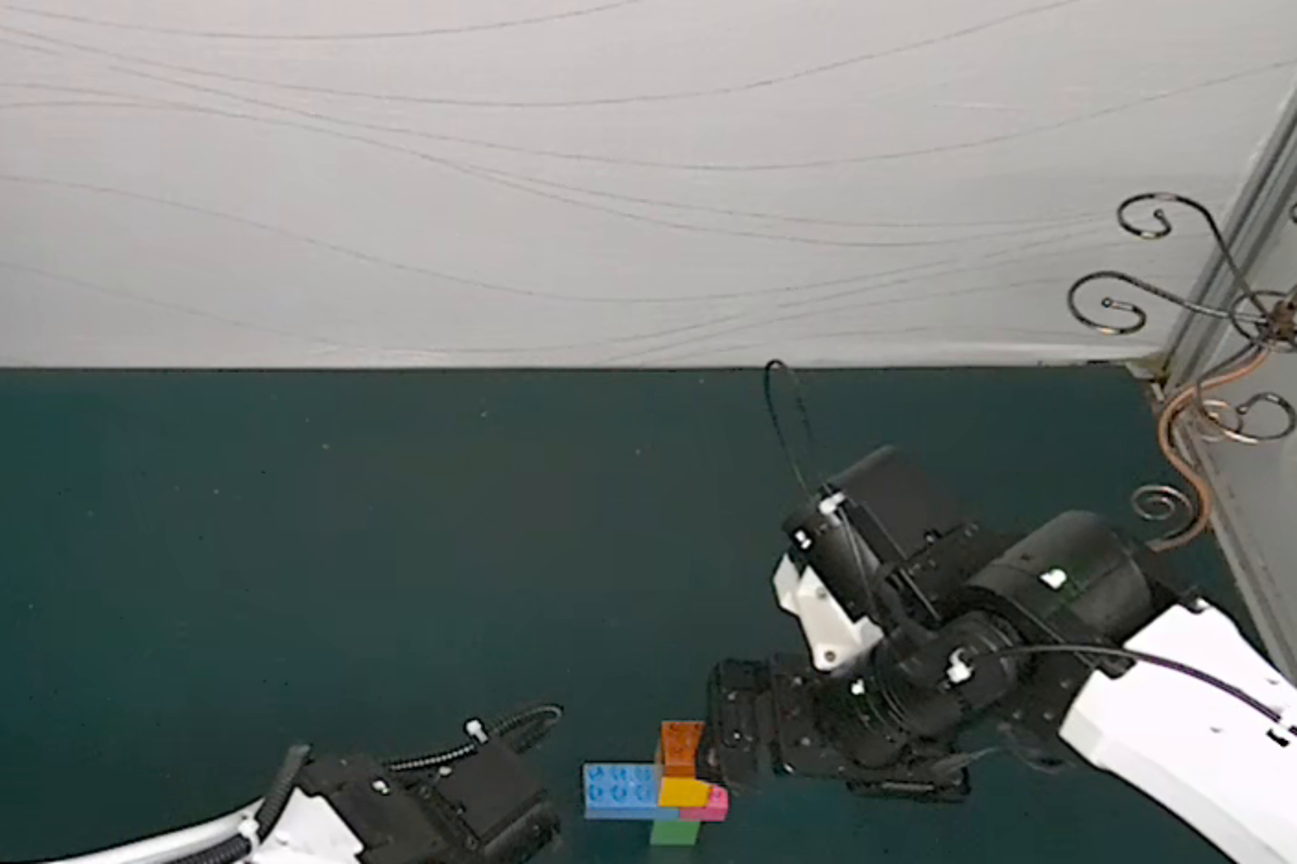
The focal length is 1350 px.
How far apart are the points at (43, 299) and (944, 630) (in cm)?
90.3
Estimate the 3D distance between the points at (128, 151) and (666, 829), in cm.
67.4
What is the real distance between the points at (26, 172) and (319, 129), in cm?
24.3
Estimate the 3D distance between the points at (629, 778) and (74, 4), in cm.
68.6
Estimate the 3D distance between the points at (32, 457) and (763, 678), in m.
0.748
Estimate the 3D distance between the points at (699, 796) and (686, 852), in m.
0.066
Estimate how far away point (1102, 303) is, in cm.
82.5
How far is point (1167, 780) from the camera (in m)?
0.509
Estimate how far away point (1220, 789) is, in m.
0.482
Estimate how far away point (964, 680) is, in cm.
54.3
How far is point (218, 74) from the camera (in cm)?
104.4
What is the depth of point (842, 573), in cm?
61.5
